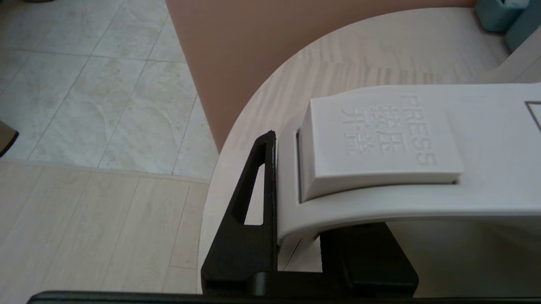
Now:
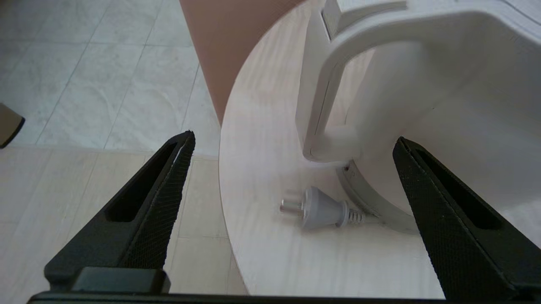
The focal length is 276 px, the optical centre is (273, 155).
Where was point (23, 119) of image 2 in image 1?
[16, 133]
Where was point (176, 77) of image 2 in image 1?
[176, 95]
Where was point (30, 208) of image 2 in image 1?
[15, 229]
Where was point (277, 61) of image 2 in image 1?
[276, 120]
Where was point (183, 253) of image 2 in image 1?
[173, 286]
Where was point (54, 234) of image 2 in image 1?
[37, 259]
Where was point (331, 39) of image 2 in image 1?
moved
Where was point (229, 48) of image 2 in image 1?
[228, 80]
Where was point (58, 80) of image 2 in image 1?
[56, 93]
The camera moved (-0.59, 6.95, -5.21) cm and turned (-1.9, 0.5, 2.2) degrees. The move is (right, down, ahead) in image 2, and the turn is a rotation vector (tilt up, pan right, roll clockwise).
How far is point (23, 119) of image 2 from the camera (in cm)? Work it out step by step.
Match in image 1: (16, 133)
Lens distortion: small
With the camera's turn undone = (16, 133) rotated by (1.9, -0.5, -2.2) degrees = (10, 134)
Parallax in y = 134 - 119 = 15 px
Pixels from centre = 134 - 155 = -21 px
Depth = (focal length * move down - pixels from centre * move ahead) / parallax = (276 * 6.95 - (-21) * (-5.21)) / 15 = (1918.2 - 109.41) / 15 = 1808.79 / 15 = 120.6 cm
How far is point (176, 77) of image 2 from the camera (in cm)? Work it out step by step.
Match in image 1: (176, 95)
Lens distortion: small
With the camera's turn undone = (176, 95) rotated by (1.9, -0.5, -2.2) degrees = (170, 89)
Parallax in y = 89 - 77 = 12 px
Pixels from centre = 89 - 155 = -66 px
Depth = (focal length * move down - pixels from centre * move ahead) / parallax = (276 * 6.95 - (-66) * (-5.21)) / 12 = (1918.2 - 343.86) / 12 = 1574.34 / 12 = 131.2 cm
